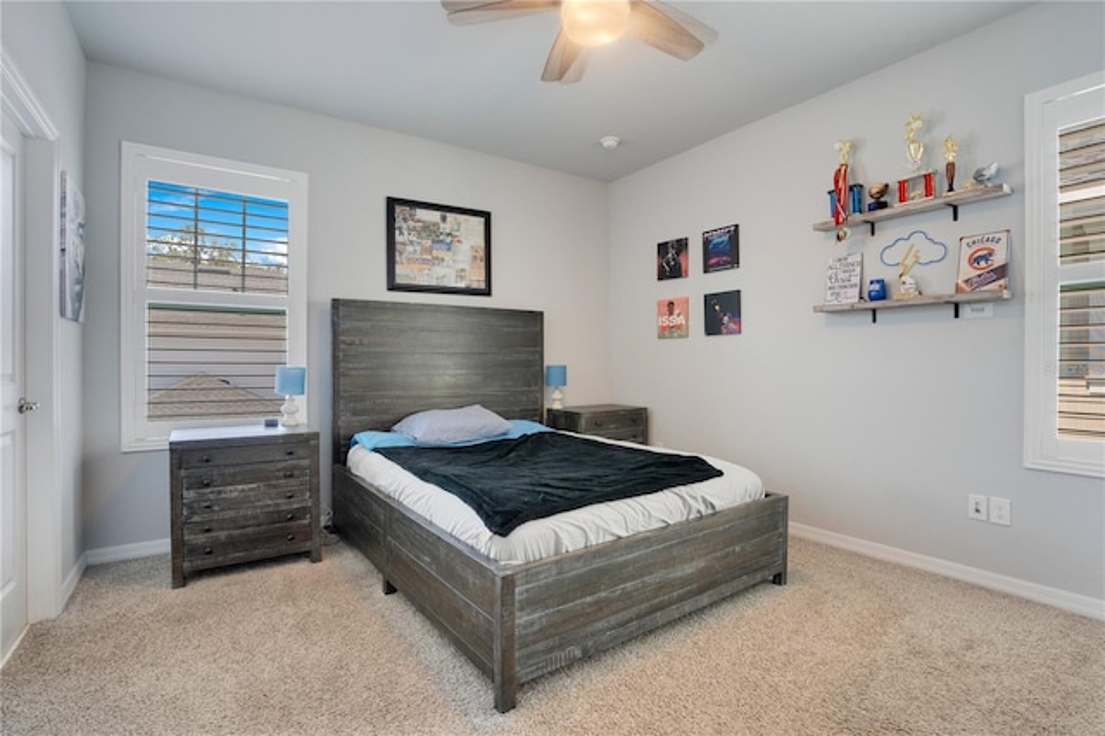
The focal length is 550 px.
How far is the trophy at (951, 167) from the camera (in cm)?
271.8
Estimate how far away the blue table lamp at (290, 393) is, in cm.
314.8
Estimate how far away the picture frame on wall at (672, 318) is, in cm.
429.7
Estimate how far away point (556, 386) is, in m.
4.371
